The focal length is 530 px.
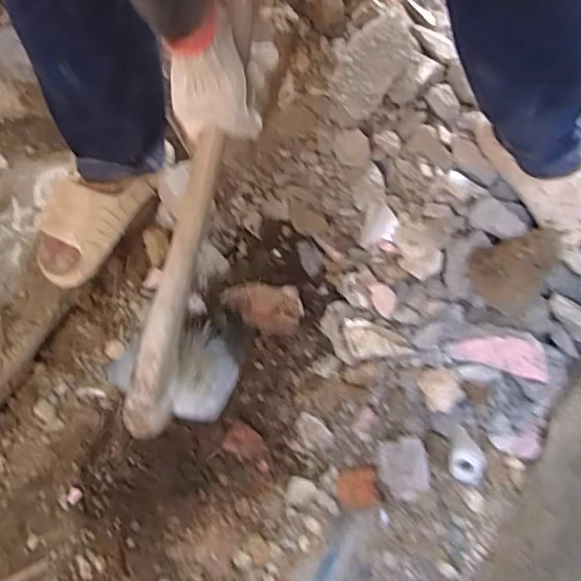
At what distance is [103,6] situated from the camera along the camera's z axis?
526 millimetres

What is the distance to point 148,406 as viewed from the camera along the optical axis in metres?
0.679

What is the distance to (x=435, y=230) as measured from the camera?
82.1cm

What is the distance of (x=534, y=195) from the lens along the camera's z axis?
77.0 cm

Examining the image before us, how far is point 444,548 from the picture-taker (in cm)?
79.3

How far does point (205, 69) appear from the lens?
0.482 metres

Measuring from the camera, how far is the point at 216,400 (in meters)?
0.760

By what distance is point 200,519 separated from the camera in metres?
0.807

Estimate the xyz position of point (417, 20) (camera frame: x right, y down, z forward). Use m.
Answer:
(0.226, -0.485, 0.935)

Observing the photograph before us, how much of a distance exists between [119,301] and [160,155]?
24.7 cm

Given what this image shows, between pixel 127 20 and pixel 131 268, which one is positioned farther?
pixel 131 268

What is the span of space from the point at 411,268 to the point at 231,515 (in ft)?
1.515

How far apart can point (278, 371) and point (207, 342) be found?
0.407 feet

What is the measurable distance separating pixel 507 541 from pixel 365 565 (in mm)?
202

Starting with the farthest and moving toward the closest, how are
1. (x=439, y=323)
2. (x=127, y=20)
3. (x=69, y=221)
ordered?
(x=439, y=323) → (x=69, y=221) → (x=127, y=20)

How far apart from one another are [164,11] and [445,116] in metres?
0.543

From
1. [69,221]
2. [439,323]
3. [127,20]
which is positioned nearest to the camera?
[127,20]

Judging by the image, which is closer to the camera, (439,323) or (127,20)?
(127,20)

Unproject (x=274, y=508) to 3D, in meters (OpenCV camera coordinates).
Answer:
(-0.026, 0.329, 0.817)

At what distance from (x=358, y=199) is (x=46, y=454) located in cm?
61.3

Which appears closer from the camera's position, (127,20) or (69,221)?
(127,20)

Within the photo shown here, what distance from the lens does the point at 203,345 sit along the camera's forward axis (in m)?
0.832

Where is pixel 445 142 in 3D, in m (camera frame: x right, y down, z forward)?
(0.238, -0.230, 0.819)
